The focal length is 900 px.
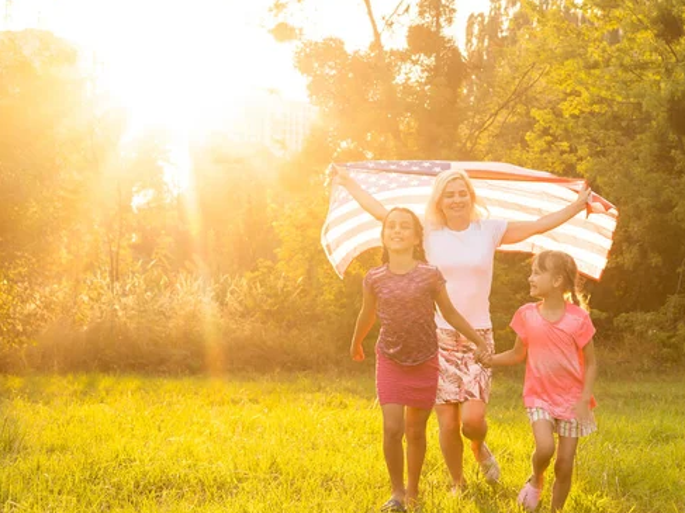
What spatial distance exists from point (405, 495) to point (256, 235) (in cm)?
4933

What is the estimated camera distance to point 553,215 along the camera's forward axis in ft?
22.0

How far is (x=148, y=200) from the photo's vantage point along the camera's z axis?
170 ft

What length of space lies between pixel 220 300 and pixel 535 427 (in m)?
19.2

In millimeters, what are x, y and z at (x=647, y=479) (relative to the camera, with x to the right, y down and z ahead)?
(2447, 1793, 7122)

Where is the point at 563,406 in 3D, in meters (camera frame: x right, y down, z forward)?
(1.42, 0.97, 5.74)

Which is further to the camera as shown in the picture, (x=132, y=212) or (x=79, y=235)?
(x=132, y=212)

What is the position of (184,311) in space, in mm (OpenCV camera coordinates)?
(-3732, 1302, 21478)

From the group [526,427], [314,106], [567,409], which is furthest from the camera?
[314,106]

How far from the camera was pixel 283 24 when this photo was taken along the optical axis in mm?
24863

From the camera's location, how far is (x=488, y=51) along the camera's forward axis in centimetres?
4181

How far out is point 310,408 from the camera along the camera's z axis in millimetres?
11427

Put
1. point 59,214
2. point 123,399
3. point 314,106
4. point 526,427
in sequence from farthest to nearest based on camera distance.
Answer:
point 314,106
point 59,214
point 123,399
point 526,427

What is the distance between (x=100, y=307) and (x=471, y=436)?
52.5 feet

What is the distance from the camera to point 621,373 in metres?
20.6

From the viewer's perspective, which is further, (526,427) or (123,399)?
(123,399)

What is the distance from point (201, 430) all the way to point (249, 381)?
7.28 m

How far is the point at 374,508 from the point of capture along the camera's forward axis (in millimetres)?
5881

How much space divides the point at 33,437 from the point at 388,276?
3872 mm

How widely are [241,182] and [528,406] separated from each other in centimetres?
6384

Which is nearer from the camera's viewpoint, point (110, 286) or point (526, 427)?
point (526, 427)

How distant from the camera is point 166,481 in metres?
6.80

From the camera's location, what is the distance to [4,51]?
66.7ft
